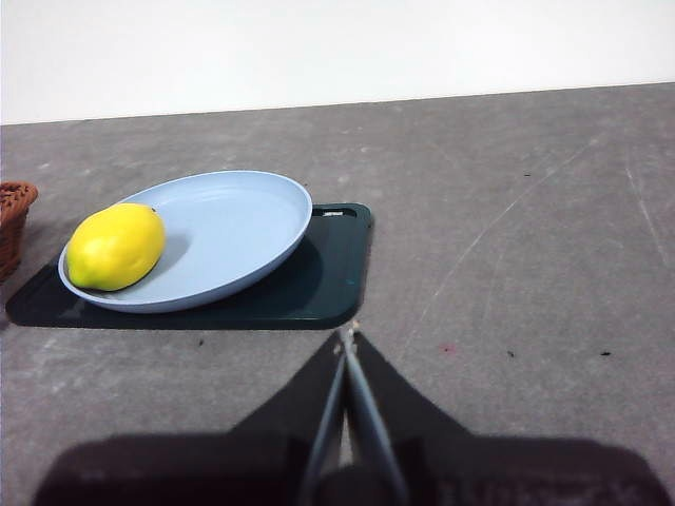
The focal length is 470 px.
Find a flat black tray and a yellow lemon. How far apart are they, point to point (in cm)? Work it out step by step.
Flat black tray: at (328, 274), depth ≈ 35.8 cm
Yellow lemon: at (114, 248), depth ≈ 33.7 cm
Difference in the image plane ≈ 15.1 cm
Depth difference = 35.8 - 33.7 = 2.1 cm
Straight-line distance = sqrt(difference in the image plane^2 + depth difference^2) = sqrt(15.1^2 + 2.1^2) = 15.2 cm
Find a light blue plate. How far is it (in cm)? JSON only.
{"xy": [237, 226], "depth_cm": 42.1}
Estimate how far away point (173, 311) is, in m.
0.323
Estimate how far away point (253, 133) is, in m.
0.666
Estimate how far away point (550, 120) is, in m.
0.594
